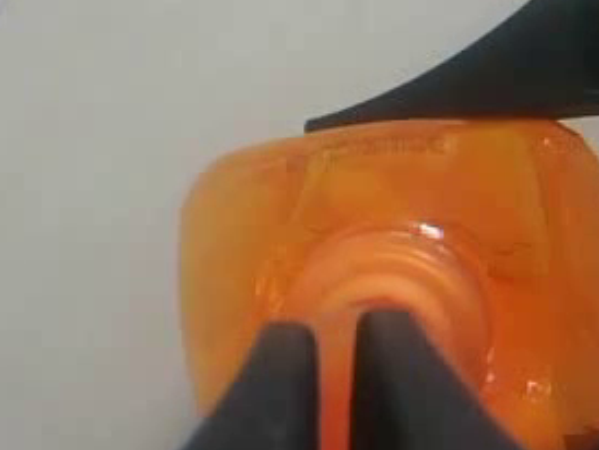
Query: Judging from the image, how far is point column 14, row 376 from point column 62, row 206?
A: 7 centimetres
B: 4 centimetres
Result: A
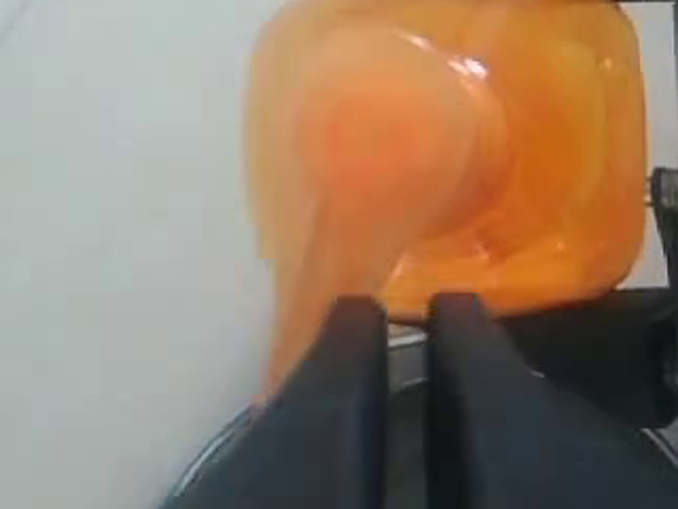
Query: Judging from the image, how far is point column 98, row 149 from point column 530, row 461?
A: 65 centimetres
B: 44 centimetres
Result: B
